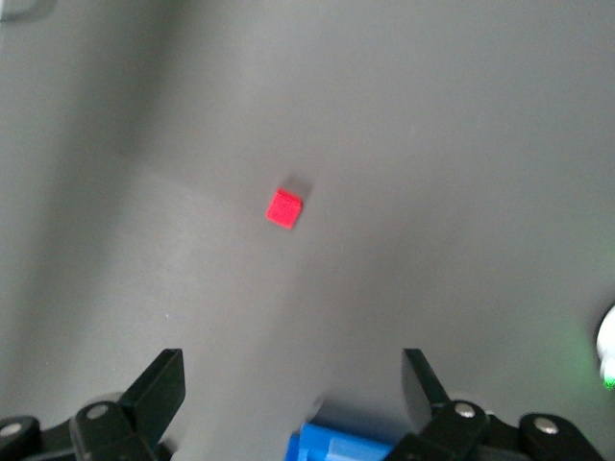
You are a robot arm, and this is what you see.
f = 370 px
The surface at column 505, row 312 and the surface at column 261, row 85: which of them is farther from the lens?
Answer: The surface at column 505, row 312, it's more distant.
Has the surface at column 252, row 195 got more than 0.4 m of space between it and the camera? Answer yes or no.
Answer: Yes.
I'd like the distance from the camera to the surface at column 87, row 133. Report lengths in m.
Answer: Looks like 0.478 m.
